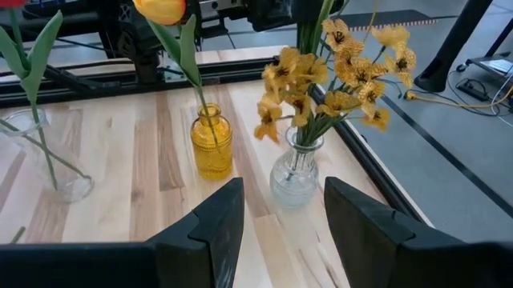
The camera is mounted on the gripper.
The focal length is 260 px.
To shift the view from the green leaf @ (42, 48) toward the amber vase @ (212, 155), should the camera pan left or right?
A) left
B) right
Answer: B) right
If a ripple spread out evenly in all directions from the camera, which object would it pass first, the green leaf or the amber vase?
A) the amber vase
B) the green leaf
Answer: B) the green leaf
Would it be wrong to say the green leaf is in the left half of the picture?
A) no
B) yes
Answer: A) no
